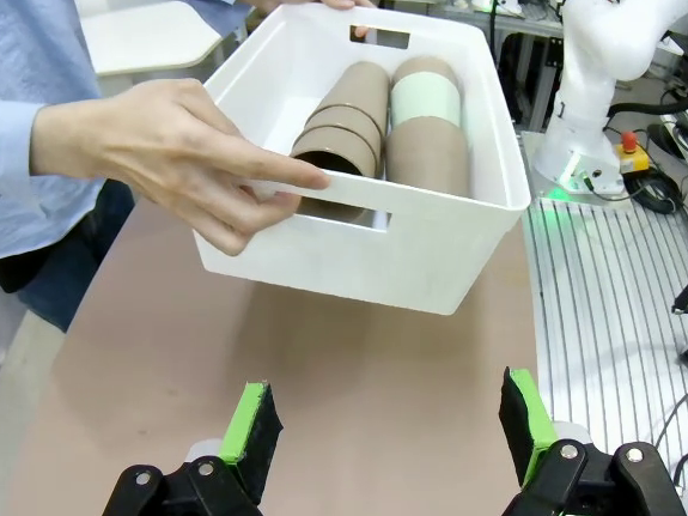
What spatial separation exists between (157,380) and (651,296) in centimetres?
83.0

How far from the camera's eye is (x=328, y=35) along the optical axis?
50.7 centimetres

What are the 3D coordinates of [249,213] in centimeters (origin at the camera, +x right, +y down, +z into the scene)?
(-5.5, -2.6, 24.6)

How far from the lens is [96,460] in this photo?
0.395m

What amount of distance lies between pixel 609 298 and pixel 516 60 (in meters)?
1.816

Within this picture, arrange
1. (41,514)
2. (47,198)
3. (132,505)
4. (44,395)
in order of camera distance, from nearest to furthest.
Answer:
(132,505), (41,514), (44,395), (47,198)

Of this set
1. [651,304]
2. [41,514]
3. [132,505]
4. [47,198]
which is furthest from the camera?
[651,304]

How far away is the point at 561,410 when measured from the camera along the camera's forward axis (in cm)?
55.8

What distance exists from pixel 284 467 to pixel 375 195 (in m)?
0.295

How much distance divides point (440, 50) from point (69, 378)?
2.047 ft

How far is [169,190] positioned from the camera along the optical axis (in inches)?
9.11

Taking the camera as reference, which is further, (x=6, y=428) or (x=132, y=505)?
(x=6, y=428)

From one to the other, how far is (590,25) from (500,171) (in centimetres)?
52.4

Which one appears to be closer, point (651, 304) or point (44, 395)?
point (44, 395)

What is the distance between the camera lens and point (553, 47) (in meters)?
1.792

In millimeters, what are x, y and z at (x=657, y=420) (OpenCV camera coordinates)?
(493, 256, 521)

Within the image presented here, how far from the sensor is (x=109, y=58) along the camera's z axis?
1090 millimetres

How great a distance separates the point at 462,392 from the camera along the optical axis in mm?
447

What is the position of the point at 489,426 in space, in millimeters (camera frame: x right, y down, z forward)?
(155, 179, 419)

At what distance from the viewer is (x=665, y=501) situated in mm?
62

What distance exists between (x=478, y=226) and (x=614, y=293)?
0.586 m

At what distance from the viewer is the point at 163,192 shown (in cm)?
23.5

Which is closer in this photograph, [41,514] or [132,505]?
[132,505]
